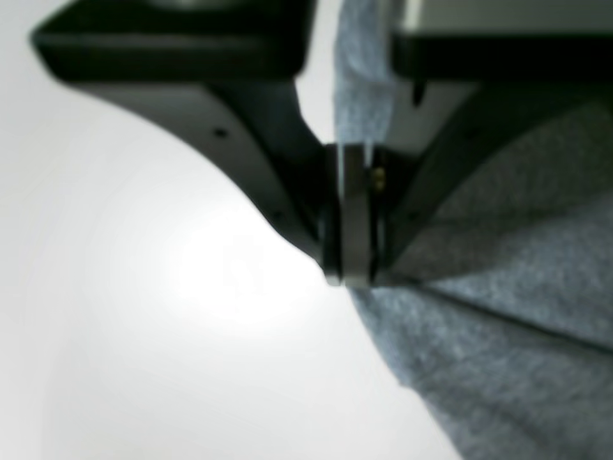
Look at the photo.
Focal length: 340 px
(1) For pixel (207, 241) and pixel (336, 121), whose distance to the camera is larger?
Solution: pixel (207, 241)
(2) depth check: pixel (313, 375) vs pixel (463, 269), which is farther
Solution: pixel (313, 375)
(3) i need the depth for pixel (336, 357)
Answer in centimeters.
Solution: roughly 14.3 cm
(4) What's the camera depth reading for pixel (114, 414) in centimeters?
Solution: roughly 18.6 cm
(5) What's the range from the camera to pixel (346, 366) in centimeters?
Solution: roughly 14.1 cm
